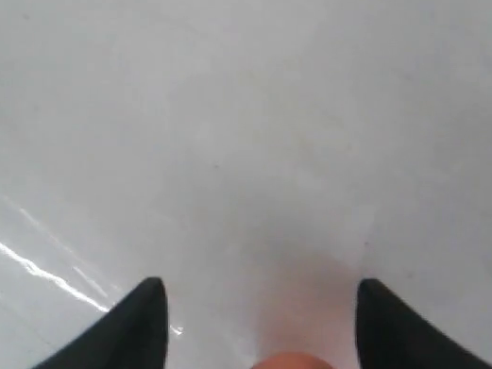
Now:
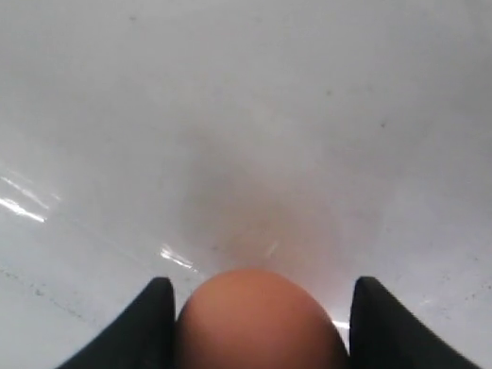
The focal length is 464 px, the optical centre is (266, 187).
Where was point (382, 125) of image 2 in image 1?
hidden
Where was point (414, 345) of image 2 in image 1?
on the gripper
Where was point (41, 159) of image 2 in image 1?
hidden
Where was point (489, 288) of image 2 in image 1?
out of view
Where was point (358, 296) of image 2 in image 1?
on the gripper
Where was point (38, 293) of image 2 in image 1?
out of view
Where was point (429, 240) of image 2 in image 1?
out of view
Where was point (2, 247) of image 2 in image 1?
out of view
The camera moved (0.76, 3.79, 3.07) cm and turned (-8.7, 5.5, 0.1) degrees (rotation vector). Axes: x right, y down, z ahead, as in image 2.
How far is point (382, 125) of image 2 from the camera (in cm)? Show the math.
In image 1: hidden, so can't triangulate
Depth by eye ~ 10.9 cm
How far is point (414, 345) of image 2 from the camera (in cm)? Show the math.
In image 1: it moves with the camera, so can't triangulate
Depth by eye ~ 8.6 cm
